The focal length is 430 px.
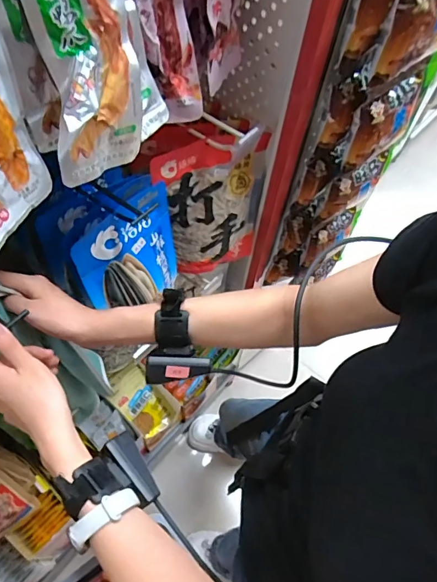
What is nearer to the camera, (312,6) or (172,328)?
(172,328)

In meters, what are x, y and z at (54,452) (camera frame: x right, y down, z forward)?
(-0.143, 0.141, 0.354)

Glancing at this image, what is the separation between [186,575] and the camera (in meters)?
0.31

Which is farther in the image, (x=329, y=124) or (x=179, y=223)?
(x=179, y=223)

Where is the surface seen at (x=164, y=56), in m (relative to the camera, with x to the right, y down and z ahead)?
(-0.056, -0.235, 0.449)

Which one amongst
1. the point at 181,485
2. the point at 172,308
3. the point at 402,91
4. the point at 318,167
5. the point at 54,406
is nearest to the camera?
the point at 54,406

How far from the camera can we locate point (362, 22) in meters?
0.49

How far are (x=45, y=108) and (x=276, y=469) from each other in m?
0.40

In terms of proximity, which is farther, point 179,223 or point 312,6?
point 179,223

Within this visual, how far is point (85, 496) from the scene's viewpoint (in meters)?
0.33

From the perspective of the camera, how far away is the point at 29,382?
1.234 ft

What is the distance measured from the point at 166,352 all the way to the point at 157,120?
8.99 inches

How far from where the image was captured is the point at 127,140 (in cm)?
38.0

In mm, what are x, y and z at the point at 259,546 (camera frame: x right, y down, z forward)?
(42, 270, 434)

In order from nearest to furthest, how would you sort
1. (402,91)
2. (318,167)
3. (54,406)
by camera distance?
(54,406)
(402,91)
(318,167)

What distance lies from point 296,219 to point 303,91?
21.3cm

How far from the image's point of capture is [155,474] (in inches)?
49.29

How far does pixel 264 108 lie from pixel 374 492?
524mm

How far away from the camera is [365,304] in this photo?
13.40 inches

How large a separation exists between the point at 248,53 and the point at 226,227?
0.813ft

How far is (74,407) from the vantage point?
0.65 meters

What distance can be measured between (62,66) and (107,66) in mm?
34

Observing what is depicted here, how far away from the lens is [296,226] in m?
0.77
